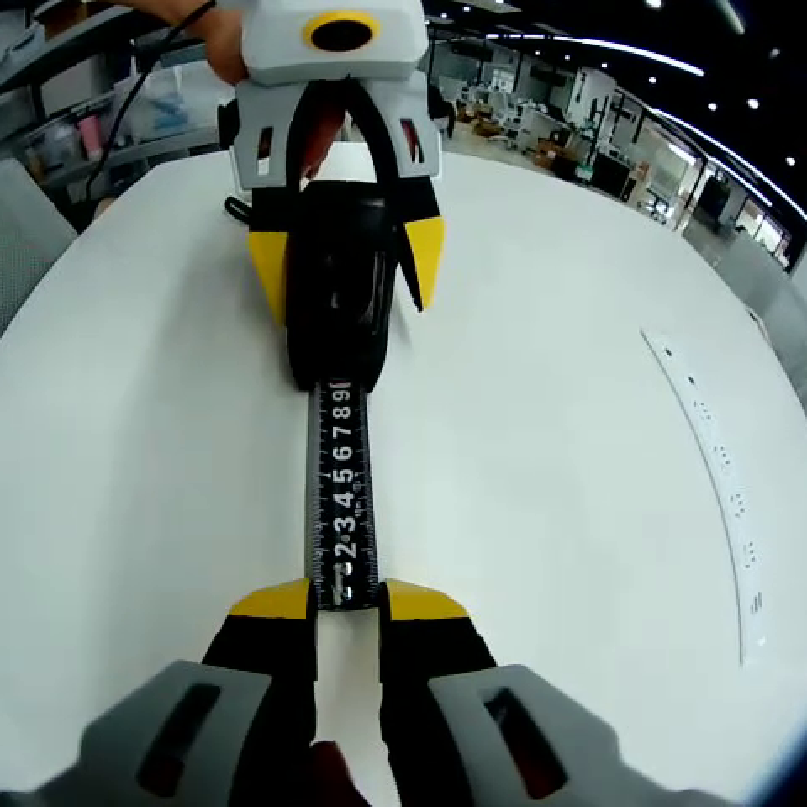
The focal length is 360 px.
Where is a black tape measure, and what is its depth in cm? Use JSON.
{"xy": [343, 572], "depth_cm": 11.5}
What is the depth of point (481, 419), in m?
0.17
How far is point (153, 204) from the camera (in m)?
0.32
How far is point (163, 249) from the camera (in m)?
0.25
